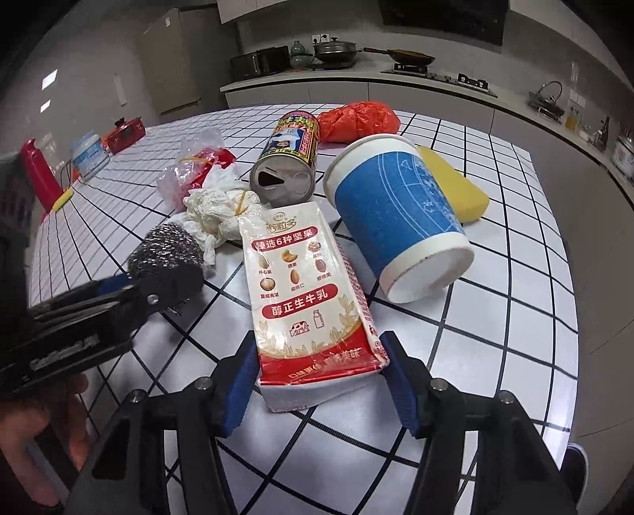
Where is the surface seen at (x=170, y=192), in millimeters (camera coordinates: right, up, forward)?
(-143, 77, 193)

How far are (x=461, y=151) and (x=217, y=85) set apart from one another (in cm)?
229.8

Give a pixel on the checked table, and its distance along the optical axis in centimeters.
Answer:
(495, 317), 12.1 centimeters

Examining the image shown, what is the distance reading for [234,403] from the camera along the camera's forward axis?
0.229ft

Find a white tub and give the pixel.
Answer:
[89,154]

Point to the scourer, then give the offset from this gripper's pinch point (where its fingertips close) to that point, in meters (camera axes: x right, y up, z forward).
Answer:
[167, 249], offset (-0.098, 0.051, 0.003)

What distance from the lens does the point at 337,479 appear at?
83 mm

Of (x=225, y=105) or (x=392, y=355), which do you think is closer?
(x=392, y=355)

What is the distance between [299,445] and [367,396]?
4.1 cm

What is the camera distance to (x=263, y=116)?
1.334ft

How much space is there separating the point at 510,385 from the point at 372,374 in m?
0.090

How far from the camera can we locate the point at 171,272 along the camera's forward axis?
116mm

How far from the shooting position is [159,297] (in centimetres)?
10.4

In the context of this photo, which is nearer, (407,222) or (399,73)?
(407,222)

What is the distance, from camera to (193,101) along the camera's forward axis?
1521 mm

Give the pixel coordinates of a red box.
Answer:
(123, 132)

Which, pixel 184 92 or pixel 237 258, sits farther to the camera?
pixel 184 92

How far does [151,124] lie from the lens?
180.5 centimetres

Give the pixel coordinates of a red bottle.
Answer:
(38,174)

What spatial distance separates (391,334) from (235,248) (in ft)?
0.429

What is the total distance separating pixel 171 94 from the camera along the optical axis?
59.70 inches

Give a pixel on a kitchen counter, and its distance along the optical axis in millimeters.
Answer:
[356, 84], 1158 millimeters

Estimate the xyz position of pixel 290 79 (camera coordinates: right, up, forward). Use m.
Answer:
(-0.205, 1.377, 1.316)
